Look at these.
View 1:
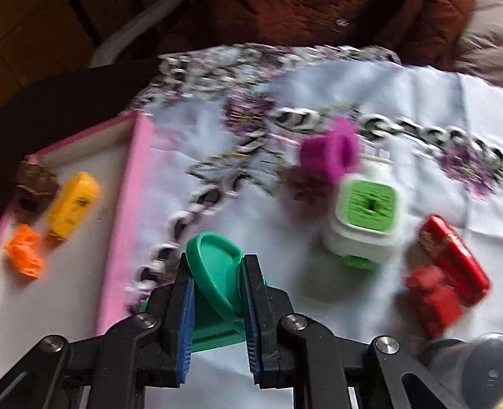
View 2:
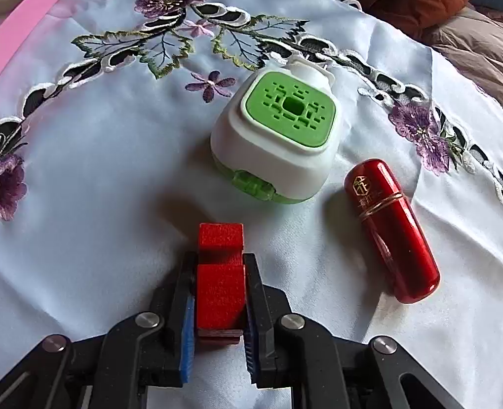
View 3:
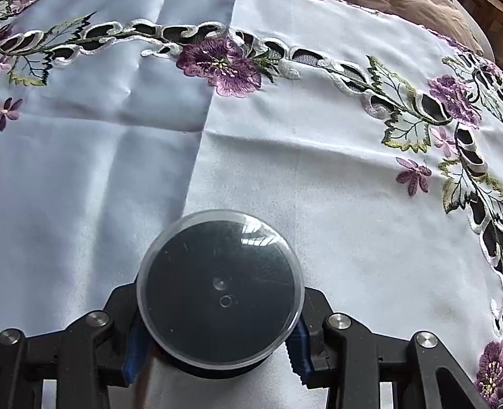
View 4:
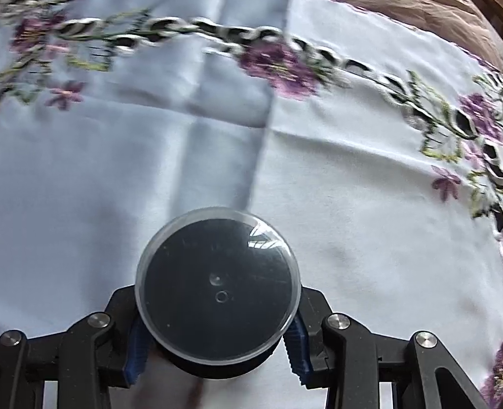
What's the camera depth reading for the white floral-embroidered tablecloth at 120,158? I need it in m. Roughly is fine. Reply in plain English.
The distance between the lens and the white floral-embroidered tablecloth at 120,158 is 0.16 m.
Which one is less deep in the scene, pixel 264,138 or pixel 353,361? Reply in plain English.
Of pixel 264,138 and pixel 353,361, the shallower in depth is pixel 353,361.
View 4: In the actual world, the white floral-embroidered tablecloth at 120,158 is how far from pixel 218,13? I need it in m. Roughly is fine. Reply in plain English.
The real-world distance between the white floral-embroidered tablecloth at 120,158 and pixel 218,13 is approximately 0.17 m.
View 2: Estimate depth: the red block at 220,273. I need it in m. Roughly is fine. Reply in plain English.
Looking through the camera, the red block at 220,273 is about 0.10 m away.
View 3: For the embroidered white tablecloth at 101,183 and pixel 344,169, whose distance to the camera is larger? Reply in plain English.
Given the embroidered white tablecloth at 101,183 and pixel 344,169, the farther one from the lens is pixel 344,169.
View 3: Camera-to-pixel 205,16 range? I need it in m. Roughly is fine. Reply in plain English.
Judging by eye, pixel 205,16 is 0.21 m from the camera.
